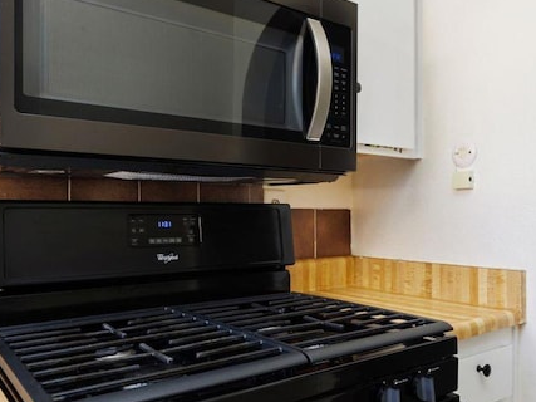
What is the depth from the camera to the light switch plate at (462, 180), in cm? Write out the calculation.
Opposite edges: (452, 180), (474, 180)
Actual size parallel to the image plane ≈ 7.2 cm
Size in pixels = 474 − 452 = 22 px
Focal length ≈ 520 px
Depth = focal length × actual size / size in pixels = 520 × 7.2 / 22 = 170.2 cm
